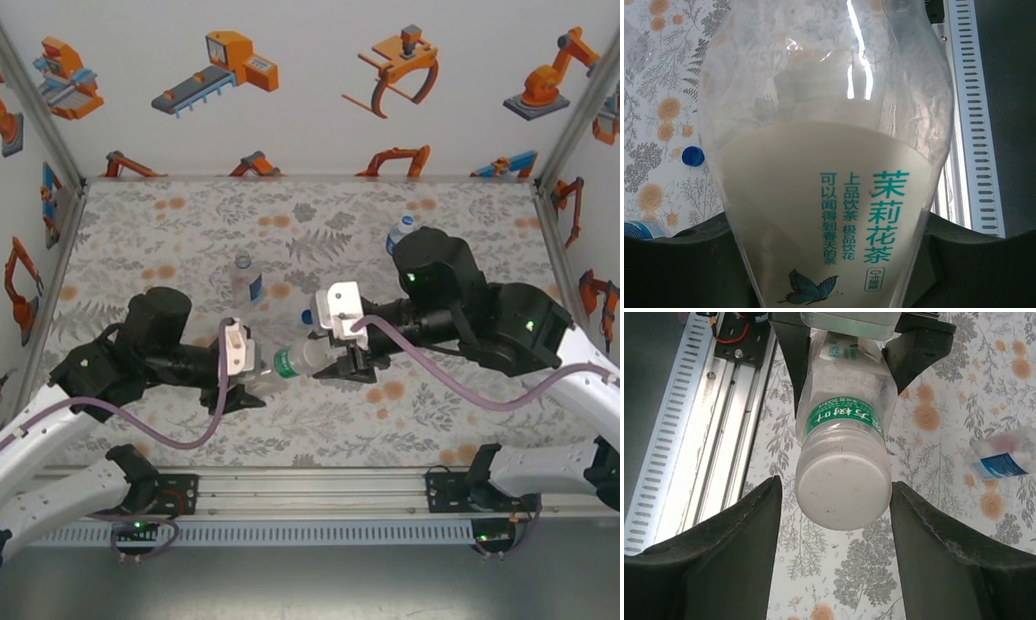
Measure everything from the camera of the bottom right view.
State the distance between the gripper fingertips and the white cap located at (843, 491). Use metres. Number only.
0.011
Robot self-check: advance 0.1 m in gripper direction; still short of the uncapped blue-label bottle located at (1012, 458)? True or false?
True
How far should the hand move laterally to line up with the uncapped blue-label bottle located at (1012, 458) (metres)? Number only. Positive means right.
0.225
